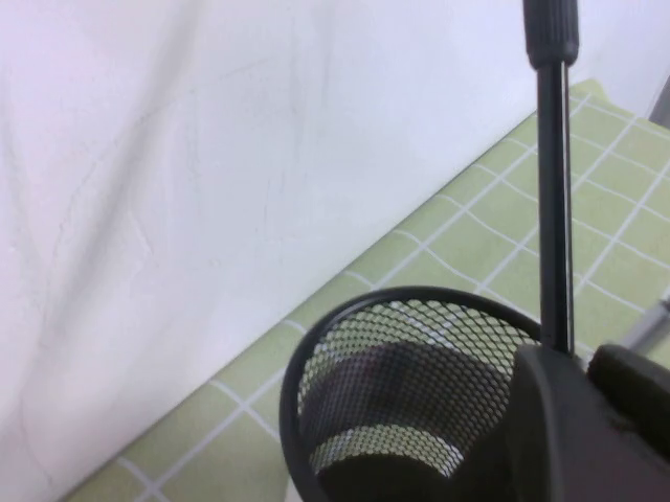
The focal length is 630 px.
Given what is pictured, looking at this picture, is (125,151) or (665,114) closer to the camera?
(125,151)

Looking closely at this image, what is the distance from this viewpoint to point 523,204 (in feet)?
1.330

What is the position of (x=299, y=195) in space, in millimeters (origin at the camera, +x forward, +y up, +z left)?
(282, 31, 14)

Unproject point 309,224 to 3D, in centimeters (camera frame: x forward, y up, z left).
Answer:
(29.6, 1.9, 1.0)

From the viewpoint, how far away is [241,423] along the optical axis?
11.28 inches

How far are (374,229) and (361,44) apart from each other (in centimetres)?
11.9

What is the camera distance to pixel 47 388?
0.211 meters

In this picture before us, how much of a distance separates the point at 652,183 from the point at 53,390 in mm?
401

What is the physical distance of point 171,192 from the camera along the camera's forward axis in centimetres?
21.2

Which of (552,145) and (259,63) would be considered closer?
(552,145)

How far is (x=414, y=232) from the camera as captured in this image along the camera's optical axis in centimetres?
37.6

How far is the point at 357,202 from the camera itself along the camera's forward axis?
32.3 centimetres

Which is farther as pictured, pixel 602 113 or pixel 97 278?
pixel 602 113

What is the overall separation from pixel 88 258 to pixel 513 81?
12.19 inches

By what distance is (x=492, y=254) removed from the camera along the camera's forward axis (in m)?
0.371

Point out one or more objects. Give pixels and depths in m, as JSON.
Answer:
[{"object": "rod", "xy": [554, 188], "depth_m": 0.121}]

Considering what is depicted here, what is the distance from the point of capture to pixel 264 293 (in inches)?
11.56

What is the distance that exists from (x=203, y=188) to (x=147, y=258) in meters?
0.031
